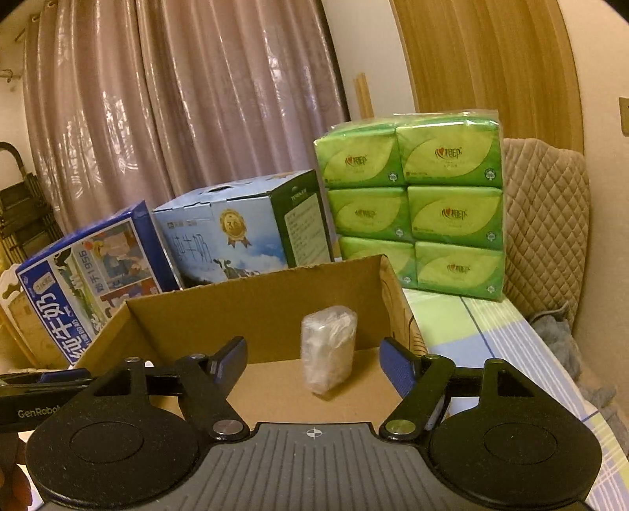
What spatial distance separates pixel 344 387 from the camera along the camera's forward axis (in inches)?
12.13

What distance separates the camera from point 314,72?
1084mm

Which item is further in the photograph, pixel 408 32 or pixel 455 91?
pixel 455 91

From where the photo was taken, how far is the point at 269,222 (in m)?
0.347

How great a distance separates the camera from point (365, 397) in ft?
0.955

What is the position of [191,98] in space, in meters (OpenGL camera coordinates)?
(-0.560, 0.792, -1.082)

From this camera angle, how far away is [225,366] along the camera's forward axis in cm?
10.3

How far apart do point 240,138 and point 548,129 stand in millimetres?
1185

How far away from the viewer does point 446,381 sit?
7.7 centimetres

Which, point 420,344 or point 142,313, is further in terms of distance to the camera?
point 142,313

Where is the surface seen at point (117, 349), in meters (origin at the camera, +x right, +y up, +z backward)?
(-0.238, -0.093, -0.288)

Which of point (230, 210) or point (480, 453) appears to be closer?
point (480, 453)

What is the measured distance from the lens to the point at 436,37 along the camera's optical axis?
0.379 meters

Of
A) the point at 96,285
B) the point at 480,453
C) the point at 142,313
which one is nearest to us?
the point at 480,453

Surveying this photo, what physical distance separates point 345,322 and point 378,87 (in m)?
0.634

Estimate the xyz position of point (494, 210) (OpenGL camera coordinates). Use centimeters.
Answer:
(21.6, 7.5, -30.1)

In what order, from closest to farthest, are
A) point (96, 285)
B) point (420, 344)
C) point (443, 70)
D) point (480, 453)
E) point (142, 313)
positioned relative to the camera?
1. point (480, 453)
2. point (420, 344)
3. point (142, 313)
4. point (96, 285)
5. point (443, 70)

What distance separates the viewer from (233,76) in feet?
3.453

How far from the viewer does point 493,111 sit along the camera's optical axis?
0.275m

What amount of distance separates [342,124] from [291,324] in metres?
0.303

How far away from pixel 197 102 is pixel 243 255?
1.122m

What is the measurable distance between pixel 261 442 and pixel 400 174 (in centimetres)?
36.6

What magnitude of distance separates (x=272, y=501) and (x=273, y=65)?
4.448ft
